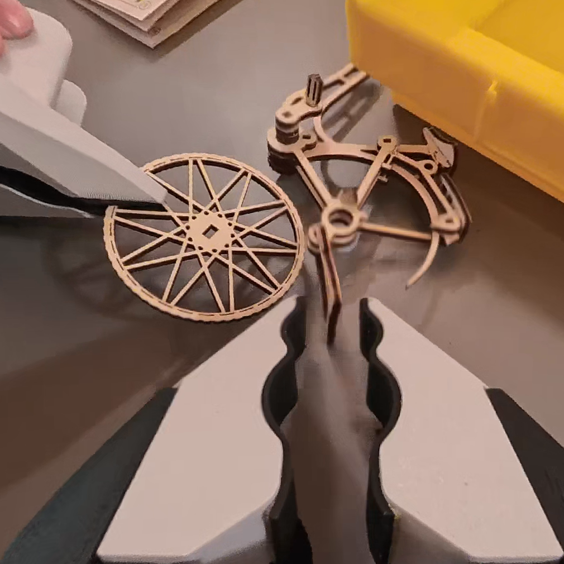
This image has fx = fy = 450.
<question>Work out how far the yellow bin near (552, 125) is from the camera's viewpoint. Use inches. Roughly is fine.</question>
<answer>It's about 5 in away.</answer>
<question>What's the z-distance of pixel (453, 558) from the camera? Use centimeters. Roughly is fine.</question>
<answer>Roughly 6 cm from the viewpoint.</answer>
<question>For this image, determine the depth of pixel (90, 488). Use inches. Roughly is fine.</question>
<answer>Close to 3 in.</answer>
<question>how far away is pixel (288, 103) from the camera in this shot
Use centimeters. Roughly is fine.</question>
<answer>Around 19 cm.</answer>
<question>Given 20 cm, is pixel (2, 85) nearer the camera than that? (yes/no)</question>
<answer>Yes</answer>
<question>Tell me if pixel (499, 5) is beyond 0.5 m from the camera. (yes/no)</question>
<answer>No</answer>
